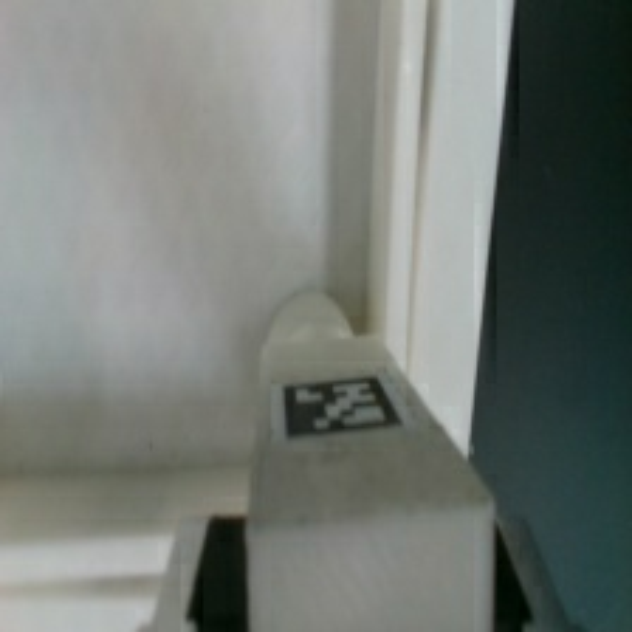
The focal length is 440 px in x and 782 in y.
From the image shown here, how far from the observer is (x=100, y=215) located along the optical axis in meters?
0.138

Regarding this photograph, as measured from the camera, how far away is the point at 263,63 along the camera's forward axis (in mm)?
139

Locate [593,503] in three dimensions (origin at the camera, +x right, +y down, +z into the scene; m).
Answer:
(0.111, 0.044, 0.182)

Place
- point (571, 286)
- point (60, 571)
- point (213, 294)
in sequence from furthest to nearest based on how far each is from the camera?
point (571, 286) → point (213, 294) → point (60, 571)

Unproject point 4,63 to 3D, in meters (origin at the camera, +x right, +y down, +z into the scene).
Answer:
(-0.092, -0.040, 0.129)

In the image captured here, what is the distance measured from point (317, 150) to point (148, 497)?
0.268 feet

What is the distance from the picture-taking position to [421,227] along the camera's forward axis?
0.125 meters

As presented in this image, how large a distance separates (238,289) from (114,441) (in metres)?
0.050

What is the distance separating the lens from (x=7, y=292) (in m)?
0.137

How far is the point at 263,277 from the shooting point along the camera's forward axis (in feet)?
0.485

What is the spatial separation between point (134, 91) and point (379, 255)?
8.1 cm

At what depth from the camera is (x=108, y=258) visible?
0.140m

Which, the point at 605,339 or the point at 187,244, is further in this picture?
the point at 605,339

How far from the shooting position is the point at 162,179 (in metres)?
0.139

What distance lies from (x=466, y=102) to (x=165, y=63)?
0.290 ft

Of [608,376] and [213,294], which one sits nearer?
[213,294]

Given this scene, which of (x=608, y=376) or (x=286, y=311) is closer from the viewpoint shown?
(x=286, y=311)

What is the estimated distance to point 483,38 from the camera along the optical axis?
12.0 centimetres

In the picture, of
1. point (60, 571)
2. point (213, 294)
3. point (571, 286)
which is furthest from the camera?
point (571, 286)

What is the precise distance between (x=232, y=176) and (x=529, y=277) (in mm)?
108

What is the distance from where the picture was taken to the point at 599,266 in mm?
168

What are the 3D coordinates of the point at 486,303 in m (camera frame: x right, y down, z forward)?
(0.061, -0.002, 0.163)
